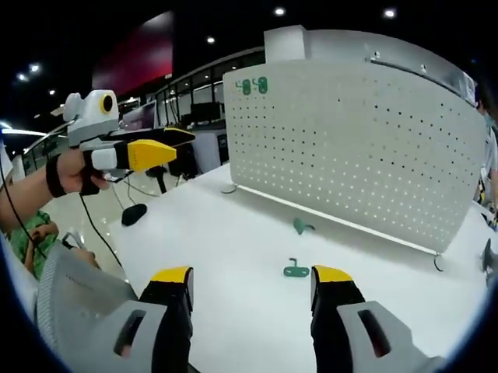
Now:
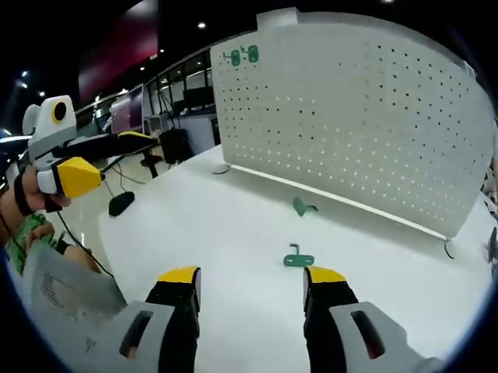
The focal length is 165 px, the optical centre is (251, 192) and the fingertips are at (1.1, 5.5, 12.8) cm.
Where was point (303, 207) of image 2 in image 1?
[302, 227]
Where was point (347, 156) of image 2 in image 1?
[343, 183]
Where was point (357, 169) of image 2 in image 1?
[351, 194]
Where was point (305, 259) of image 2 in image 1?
[302, 270]
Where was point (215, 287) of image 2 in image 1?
[221, 295]
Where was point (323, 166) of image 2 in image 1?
[321, 191]
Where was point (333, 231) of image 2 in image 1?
[329, 248]
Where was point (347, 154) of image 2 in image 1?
[343, 181]
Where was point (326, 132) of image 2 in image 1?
[325, 161]
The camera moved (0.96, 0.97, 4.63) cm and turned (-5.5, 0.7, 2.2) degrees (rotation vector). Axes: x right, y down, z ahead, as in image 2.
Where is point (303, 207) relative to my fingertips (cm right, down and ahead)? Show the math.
Match in image 1: (302, 227)
Lens distortion: small
With the camera's turn undone = (302, 227) rotated by (5.5, -0.7, -2.2) degrees = (300, 209)
Parallax in x = 300 - 303 = -3 px, too small to triangulate
Depth ≈ 29.6 cm
Right of the camera ≈ 9.7 cm
Down from the camera ≈ 3.0 cm
Offset = (right, down, depth) - fingertips = (9.7, 3.0, 29.6) - (1.1, 5.5, 12.8) = (8.6, -2.5, 16.8) cm
Between the fingers? no
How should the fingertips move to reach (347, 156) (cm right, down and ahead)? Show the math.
Match in image 1: (343, 183)
Lens distortion: too large to triangulate
Depth ≈ 27.7 cm
Right of the camera ≈ 18.6 cm
Down from the camera ≈ -6.9 cm
Offset = (right, down, depth) - fingertips = (18.6, -6.9, 27.7) - (1.1, 5.5, 12.8) = (17.5, -12.4, 14.9) cm
Between the fingers? no
